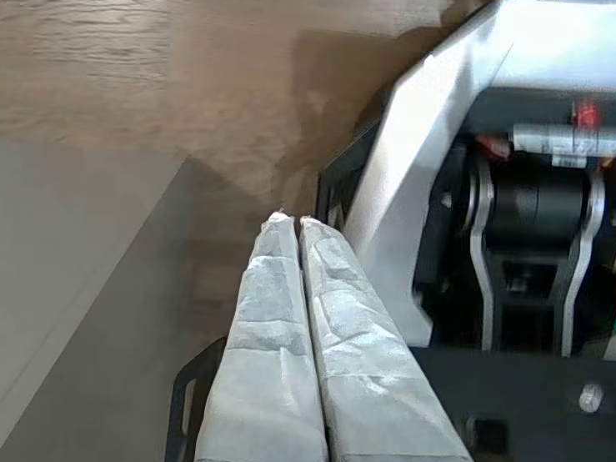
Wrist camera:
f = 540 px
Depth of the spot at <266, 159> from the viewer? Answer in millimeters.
939 mm

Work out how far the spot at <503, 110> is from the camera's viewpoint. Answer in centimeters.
67 cm

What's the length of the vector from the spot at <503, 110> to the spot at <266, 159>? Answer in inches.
16 in

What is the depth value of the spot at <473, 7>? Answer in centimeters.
86 cm

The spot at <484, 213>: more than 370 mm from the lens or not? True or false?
true

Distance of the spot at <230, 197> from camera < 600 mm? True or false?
false

